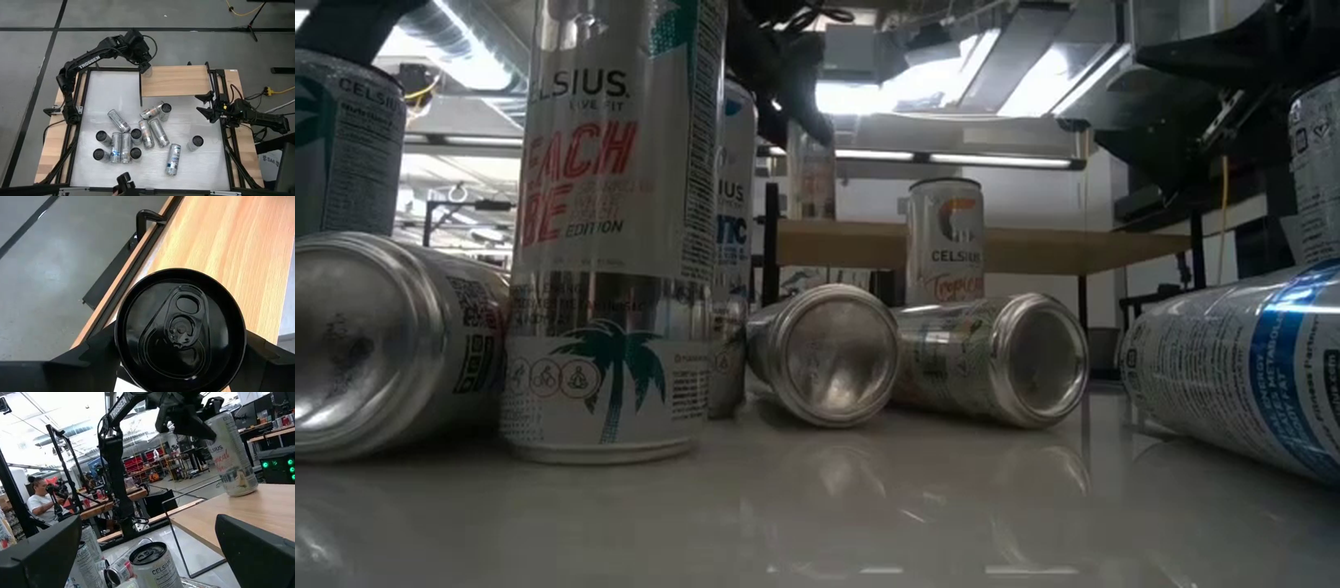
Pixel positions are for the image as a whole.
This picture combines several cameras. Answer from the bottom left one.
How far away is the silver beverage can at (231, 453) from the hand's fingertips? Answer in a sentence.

Distance is 308 mm.

